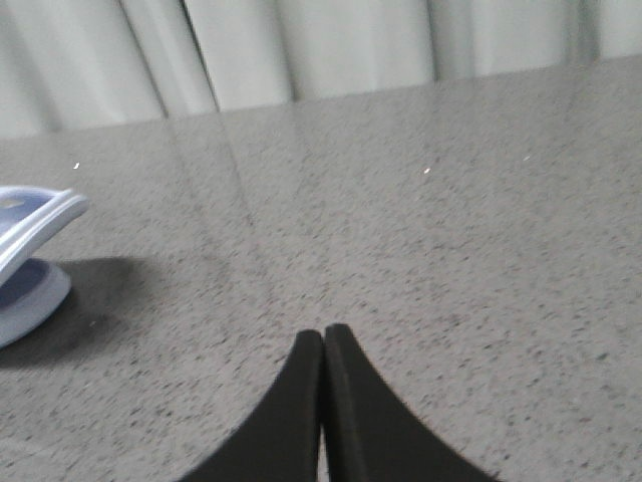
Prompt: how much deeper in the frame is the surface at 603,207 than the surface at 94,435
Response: ~0.072 m

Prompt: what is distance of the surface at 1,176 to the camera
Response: ~0.577 m

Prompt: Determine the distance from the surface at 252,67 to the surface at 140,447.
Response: ~0.469 m

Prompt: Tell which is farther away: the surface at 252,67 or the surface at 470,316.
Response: The surface at 252,67

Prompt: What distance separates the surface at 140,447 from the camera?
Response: ~0.224 m

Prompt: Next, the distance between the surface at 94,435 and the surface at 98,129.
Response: ~0.517 m

